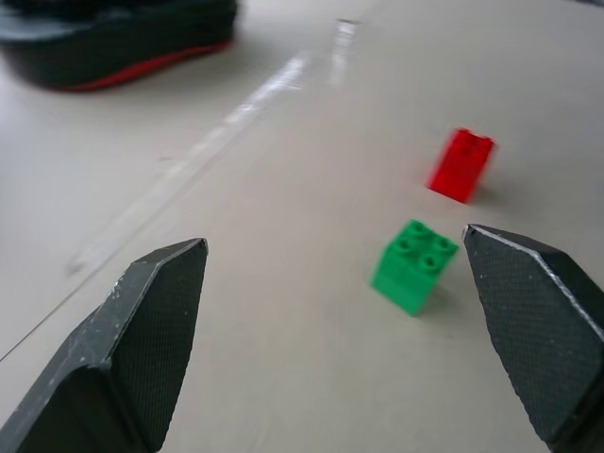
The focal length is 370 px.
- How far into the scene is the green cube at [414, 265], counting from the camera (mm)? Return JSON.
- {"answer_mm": 191}
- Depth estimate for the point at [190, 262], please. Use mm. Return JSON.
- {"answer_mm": 90}
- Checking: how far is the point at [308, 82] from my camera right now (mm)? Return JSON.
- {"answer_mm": 370}
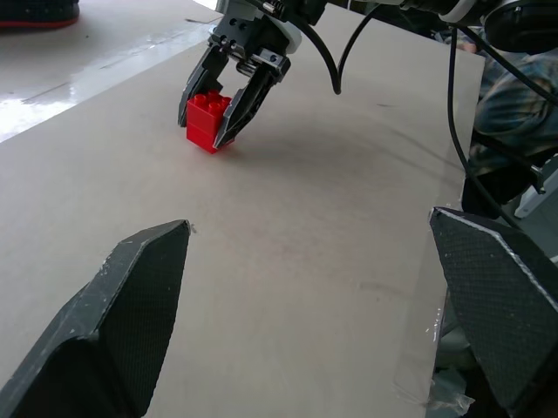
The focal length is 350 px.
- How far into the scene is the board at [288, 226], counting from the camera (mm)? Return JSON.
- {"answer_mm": 258}
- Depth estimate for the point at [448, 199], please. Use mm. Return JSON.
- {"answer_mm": 304}
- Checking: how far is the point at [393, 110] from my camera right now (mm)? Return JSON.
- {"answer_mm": 402}
